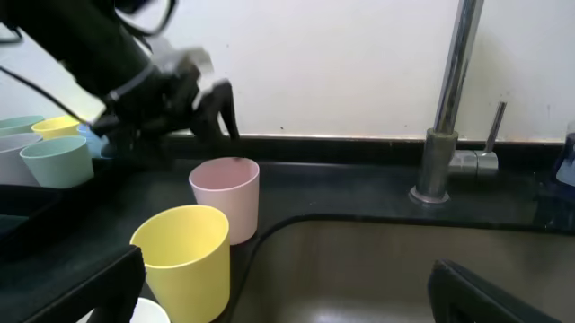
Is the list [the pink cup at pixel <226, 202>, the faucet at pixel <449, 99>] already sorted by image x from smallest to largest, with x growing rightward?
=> yes
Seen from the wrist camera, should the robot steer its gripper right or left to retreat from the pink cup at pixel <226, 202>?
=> right
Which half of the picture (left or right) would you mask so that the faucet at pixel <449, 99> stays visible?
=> left
